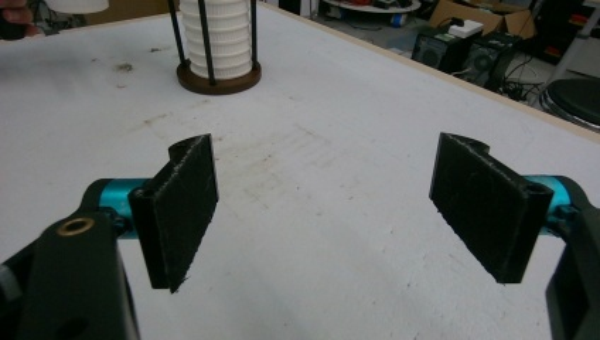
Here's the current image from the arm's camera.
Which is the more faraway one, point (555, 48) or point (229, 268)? Point (555, 48) is deeper.
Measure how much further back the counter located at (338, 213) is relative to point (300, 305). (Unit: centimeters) Close to 5.6 cm.
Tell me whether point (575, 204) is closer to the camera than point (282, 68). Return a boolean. True
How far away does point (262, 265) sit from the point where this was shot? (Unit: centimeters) Maybe 20.5 cm.
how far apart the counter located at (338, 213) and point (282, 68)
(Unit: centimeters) About 26.8 cm, straight-line.
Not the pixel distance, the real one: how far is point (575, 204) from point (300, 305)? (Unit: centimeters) About 14.9 cm apart.
